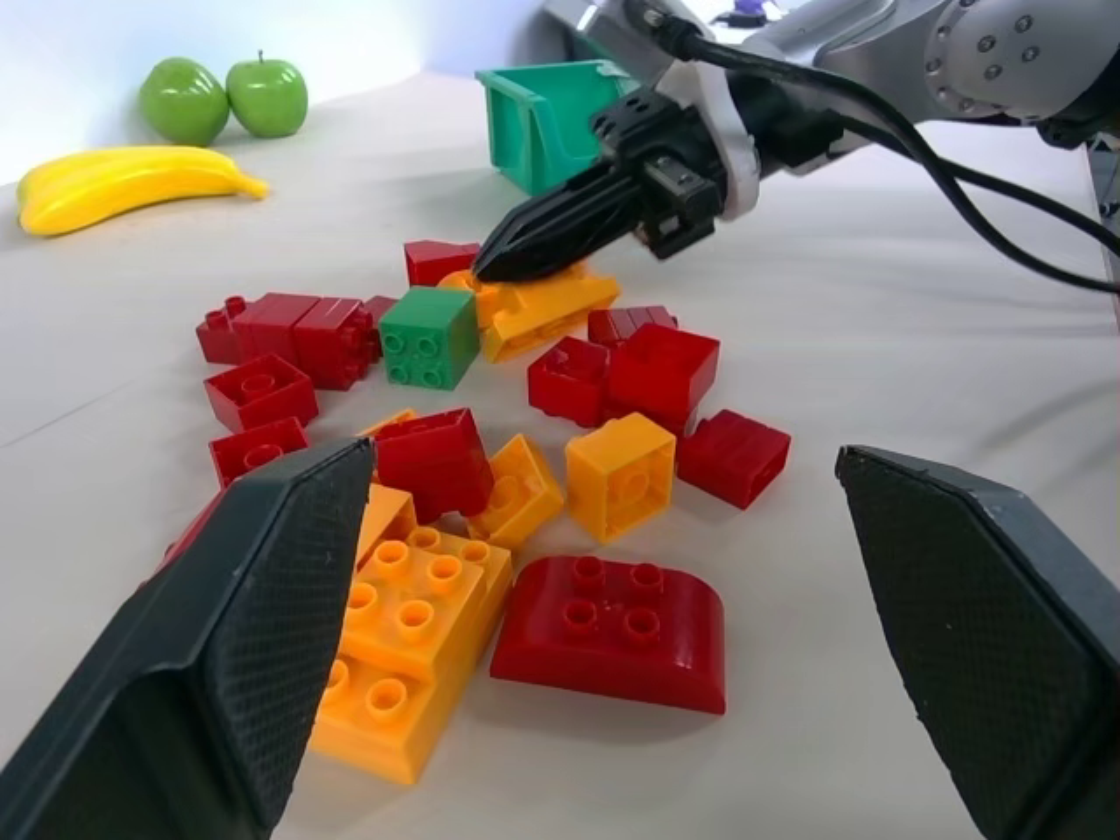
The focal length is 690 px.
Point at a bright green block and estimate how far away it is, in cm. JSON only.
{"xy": [427, 336], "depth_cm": 28.2}
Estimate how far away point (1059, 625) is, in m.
0.06
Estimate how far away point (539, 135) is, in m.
0.45
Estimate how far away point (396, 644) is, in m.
0.16
